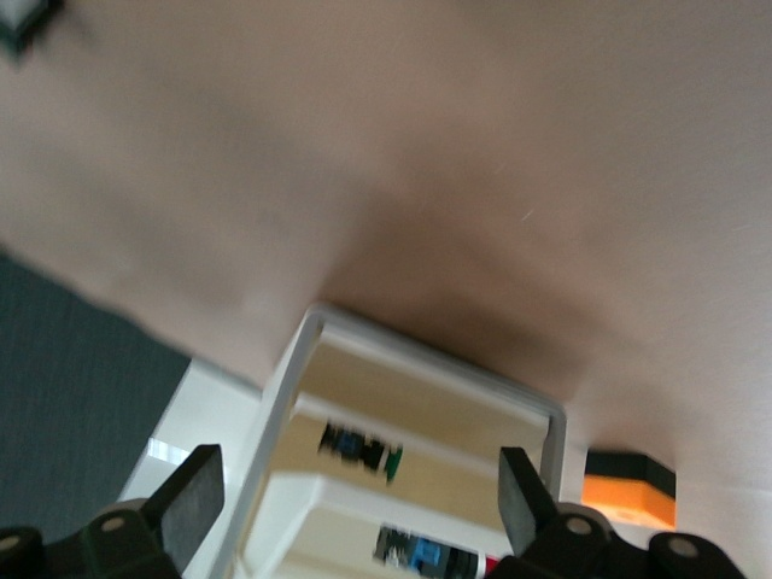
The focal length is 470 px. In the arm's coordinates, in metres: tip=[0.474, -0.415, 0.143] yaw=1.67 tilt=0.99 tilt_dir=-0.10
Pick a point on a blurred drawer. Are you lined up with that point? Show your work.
Blurred drawer: at (434, 368)
Going straight down, the gripper lands at: (454, 165)
Offset right in the picture ~ 0.011 m (measured parallel to the ground, though from here the point appears left of the landing spot)
Offset up in the picture ~ -0.249 m
Picture right, in the arm's axes = (cos(yaw), sin(yaw)) = (cos(1.67), sin(1.67)) = (-0.099, 0.995)
Picture up, in the arm's axes = (-sin(yaw), cos(yaw)) = (-0.995, -0.099)
Move = offset right * picture right + offset up * picture up = 0.011 * (-0.099, 0.995) + (-0.249) * (-0.995, -0.099) = (0.247, 0.036) m
Goal = tip + move = (0.474, -0.415) + (0.247, 0.036) = (0.721, -0.379) m
Distance to move = sqrt(0.247**2 + 0.036**2) = 0.250 m
Lined up (within 0.02 m)? 0.250 >= 0.02, so no
